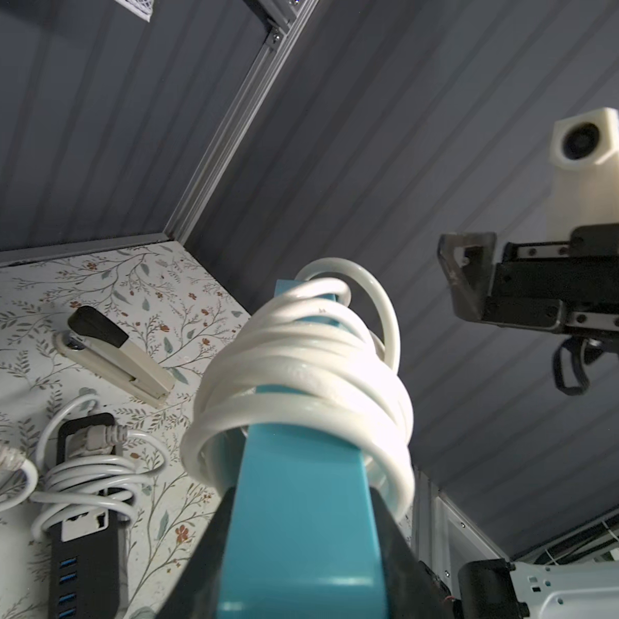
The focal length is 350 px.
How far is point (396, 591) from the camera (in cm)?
6.2
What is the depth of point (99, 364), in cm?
43.1
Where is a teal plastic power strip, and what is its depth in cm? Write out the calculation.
Position in the image: (304, 551)
Edges: (231, 521), (374, 521)
Span in the image = 374 - 231 = 143 px
Actual span: about 2.8 cm
Distance from the camera = focal length * actual span / span in the image = 350 * 2.8 / 143 = 6.9 cm
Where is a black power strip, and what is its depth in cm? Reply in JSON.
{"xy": [87, 583], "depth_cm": 26.4}
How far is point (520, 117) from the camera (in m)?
0.543
